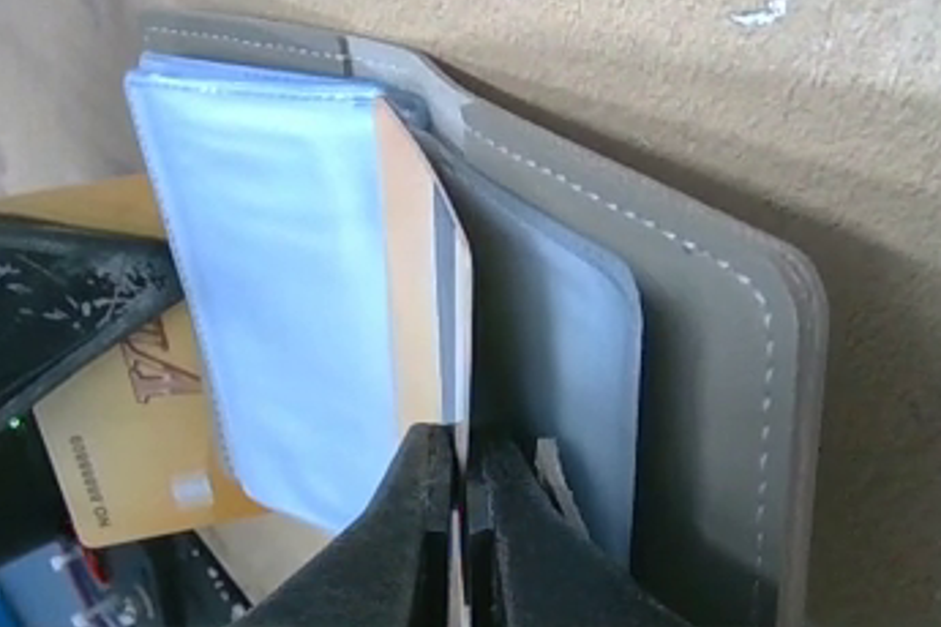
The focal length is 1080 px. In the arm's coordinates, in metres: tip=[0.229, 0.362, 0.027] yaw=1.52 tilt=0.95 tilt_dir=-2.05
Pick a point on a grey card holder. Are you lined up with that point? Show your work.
Grey card holder: at (735, 309)
Going straight down, the gripper lands at: (552, 400)
Gap right in the picture: about 0.036 m
Gap up in the picture: about 0.036 m
Picture right, in the arm's axes = (cos(yaw), sin(yaw)) = (cos(1.52), sin(1.52)) = (0.051, 0.999)
Picture up, in the arm's axes = (-sin(yaw), cos(yaw)) = (-0.999, 0.051)
Move = gap right * picture right + gap up * picture up = 0.036 * (0.051, 0.999) + 0.036 * (-0.999, 0.051) = (-0.034, 0.038) m
Goal = tip + move = (0.229, 0.362) + (-0.034, 0.038) = (0.195, 0.400) m
Distance to move = sqrt((-0.034)^2 + 0.038^2) = 0.051 m
Lined up (within 0.02 m)? 0.051 >= 0.02, so no
